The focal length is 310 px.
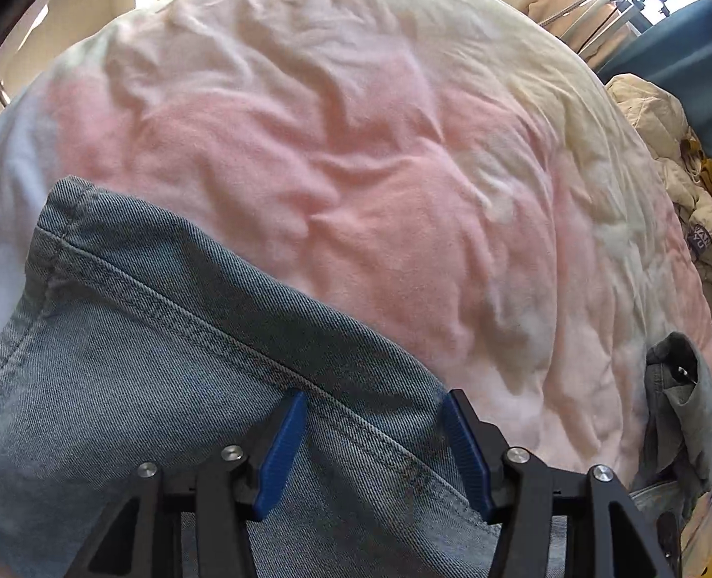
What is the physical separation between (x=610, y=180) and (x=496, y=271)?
207 millimetres

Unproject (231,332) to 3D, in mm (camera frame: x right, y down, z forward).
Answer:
(-45, 15, 102)

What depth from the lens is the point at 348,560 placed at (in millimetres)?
88

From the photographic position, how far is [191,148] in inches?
4.35

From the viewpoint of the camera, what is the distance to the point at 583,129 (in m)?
0.19

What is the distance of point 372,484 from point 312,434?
0.097ft

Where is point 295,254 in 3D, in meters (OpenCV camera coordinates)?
(-0.024, -0.014, 0.121)

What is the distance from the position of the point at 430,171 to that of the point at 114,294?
0.480 ft

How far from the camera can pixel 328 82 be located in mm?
139

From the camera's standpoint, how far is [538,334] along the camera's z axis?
0.14m

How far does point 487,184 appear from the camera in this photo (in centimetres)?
14.4

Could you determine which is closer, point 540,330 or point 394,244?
point 394,244

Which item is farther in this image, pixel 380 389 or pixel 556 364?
pixel 556 364

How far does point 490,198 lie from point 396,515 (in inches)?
5.91

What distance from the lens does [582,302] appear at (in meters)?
0.17

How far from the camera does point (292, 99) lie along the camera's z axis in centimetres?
13.3

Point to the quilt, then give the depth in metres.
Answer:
(373,185), 0.134 metres

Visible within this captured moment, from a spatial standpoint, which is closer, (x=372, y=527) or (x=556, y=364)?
(x=372, y=527)
